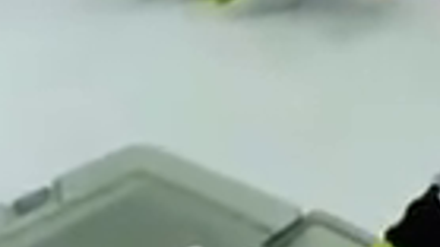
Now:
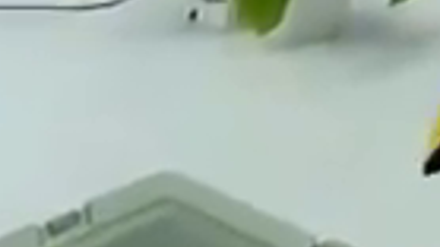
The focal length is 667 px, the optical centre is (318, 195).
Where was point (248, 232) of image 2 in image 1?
[227, 205]
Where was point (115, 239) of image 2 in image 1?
[88, 216]
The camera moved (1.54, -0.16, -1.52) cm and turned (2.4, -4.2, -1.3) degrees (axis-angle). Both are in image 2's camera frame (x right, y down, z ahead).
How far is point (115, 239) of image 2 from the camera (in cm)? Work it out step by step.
Same point in image 1: (88, 216)
Lens distortion: too large to triangulate
Depth by eye ≈ 34.0 cm
